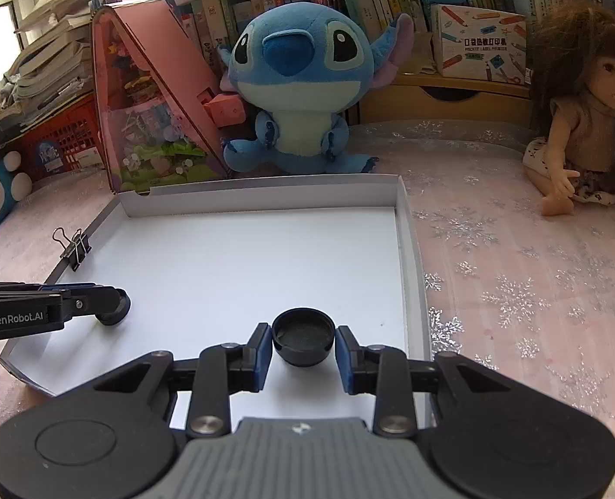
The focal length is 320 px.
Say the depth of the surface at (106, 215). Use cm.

Seen from the camera, the surface at (106, 215) lies at a depth of 30.0 centimeters.

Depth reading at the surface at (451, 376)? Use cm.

The z-distance from the camera to the surface at (451, 376) is 7.4 centimeters.

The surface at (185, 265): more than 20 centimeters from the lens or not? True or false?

True.

